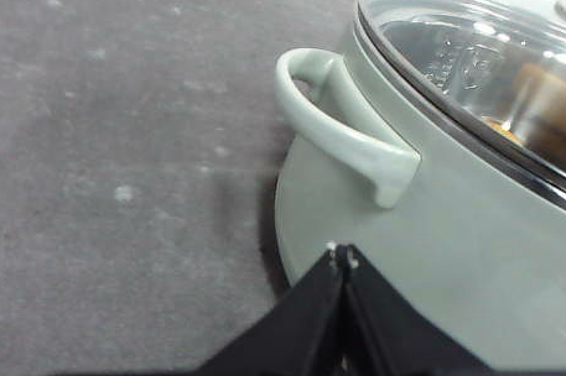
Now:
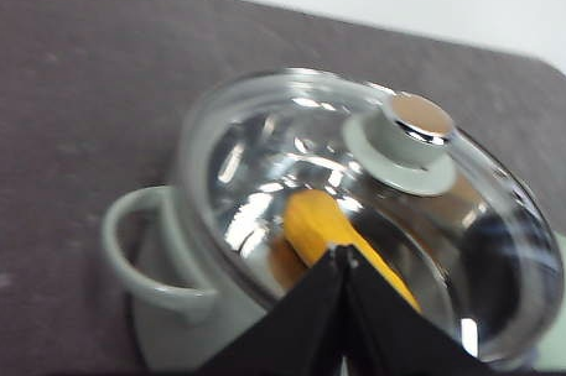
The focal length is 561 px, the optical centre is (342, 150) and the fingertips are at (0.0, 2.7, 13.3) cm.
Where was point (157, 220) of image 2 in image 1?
[333, 83]
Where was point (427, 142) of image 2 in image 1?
out of view
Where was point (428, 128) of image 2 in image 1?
out of view
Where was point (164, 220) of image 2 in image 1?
[339, 84]
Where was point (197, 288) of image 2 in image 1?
[396, 146]
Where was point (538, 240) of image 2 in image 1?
out of view
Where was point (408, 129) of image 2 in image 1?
out of view
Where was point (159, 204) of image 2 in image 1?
[332, 69]
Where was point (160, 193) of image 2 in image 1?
[332, 57]
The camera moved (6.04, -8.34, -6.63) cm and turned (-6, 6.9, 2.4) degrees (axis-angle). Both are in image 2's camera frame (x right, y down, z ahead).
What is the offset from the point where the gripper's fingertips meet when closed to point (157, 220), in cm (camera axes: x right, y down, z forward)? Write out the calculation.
Same point in image 1: (333, 83)
Lens distortion: small
With the camera's turn undone = (333, 83) rotated by (6, -6.9, -2.4) degrees = (260, 23)
Shift in y = 23 - 220 = -197 px
Pixels from centre = 23 - 150 = -127 px
Depth = (focal length * move down - pixels from centre * move ahead) / shift = (561 * (-8.34) - (-127) * (-6.63)) / (-197) = (-4678.74 - 842.01) / (-197) = -5520.75 / (-197) = 28.0 cm
Right of the camera = (x - centre x) * depth / focal length = (157 - 342) * 28.0 / 561 = -9.2 cm
Down from the camera = (y - centre y) * depth / focal length = (220 - 150) * 28.0 / 561 = 3.5 cm
Offset = (right, down, depth) - fingertips = (-9.2, 3.5, 28.0) - (0.0, 2.7, 13.3) = (-9.2, 0.8, 14.7) cm
Is that point where the fingertips would close? no
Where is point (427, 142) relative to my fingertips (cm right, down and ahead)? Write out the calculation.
Same point in image 1: out of view, so can't triangulate
Depth by eye ≈ 29.1 cm
Right of the camera = (x - centre x) * depth / focal length = (427 - 342) * 29.1 / 561 = 4.4 cm
Down from the camera = (y - centre y) * depth / focal length = (142 - 150) * 29.1 / 561 = -0.4 cm
Offset = (right, down, depth) - fingertips = (4.4, -0.4, 29.1) - (0.0, 2.7, 13.3) = (4.4, -3.1, 15.8) cm
Is that point where the fingertips would close? no
